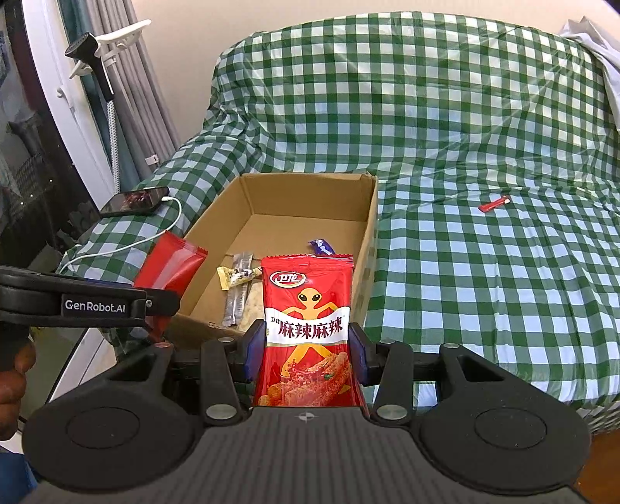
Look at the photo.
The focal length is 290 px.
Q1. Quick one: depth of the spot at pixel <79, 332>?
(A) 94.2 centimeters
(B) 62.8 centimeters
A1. (A)

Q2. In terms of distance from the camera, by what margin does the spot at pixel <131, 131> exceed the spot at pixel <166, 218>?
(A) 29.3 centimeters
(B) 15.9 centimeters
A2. (A)

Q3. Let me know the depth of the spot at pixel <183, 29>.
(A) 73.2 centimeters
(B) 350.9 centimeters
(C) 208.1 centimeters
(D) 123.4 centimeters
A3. (A)

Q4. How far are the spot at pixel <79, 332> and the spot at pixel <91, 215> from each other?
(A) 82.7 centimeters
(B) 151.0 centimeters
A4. (B)

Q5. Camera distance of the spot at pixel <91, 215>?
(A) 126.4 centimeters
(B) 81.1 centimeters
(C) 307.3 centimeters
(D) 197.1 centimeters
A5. (D)

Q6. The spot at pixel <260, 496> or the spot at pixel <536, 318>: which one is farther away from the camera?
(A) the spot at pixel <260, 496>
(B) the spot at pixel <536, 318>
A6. (B)

